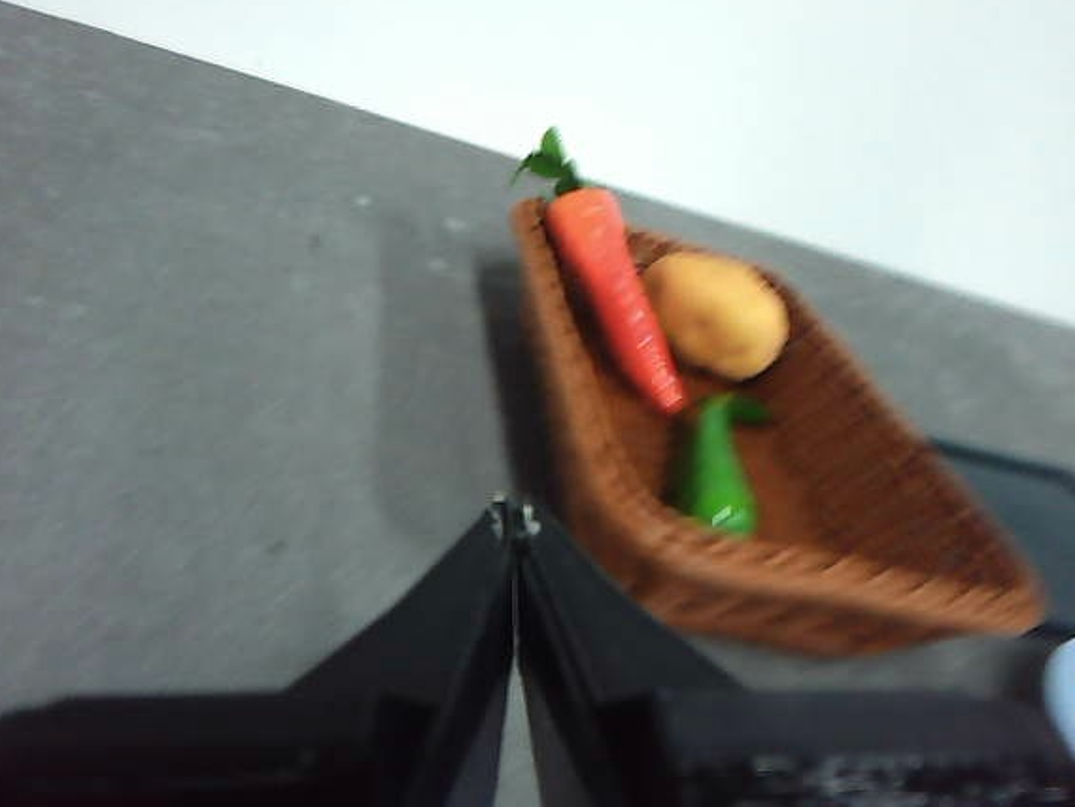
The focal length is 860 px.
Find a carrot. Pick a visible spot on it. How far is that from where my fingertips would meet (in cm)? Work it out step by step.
Where the fingertips would meet: at (514, 527), depth ≈ 13.3 cm
Carrot: at (614, 288), depth ≈ 45.8 cm
Ahead = object depth - fingertip depth = 45.8 - 13.3 = 32.5 cm
Right of the fingertips ≈ 5.3 cm
Down from the fingertips ≈ -6.2 cm
Total distance = √(ahead² + right² + down²) = √(32.5² + 5.3² + (-6.2)²) = 33.5 cm
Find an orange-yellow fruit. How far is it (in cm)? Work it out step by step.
Position in the image: (716, 316)
Edges: (695, 251), (749, 376)
Size in the image = √((749 - 695)² + (376 - 251)²) = 136 px
Actual size ≈ 7.8 cm
Distance from the camera = focal length × actual size / size in the image = 860 × 7.8 / 136 = 49.3 cm
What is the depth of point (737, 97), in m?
0.790
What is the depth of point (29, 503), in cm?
27.5
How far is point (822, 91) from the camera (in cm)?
80.2
